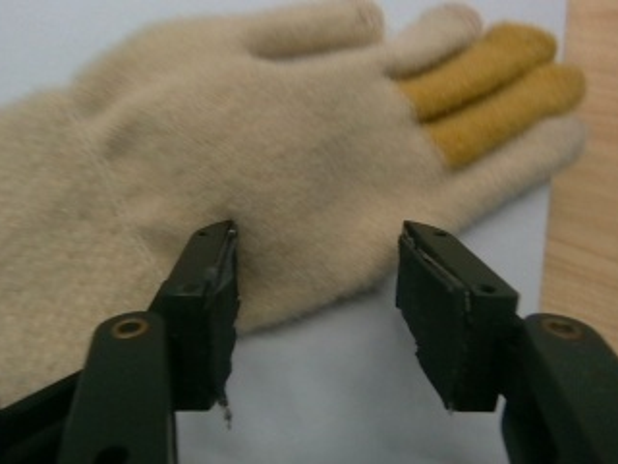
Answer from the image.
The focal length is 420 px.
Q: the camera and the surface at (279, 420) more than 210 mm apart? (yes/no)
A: no
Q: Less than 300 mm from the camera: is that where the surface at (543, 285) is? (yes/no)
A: yes
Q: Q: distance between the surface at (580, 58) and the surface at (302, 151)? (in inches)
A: 6.3 in
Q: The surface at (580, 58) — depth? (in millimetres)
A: I'd say 208 mm.
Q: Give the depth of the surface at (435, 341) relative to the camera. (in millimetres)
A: About 85 mm.
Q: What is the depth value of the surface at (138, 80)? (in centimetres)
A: I'd estimate 14.7 cm.
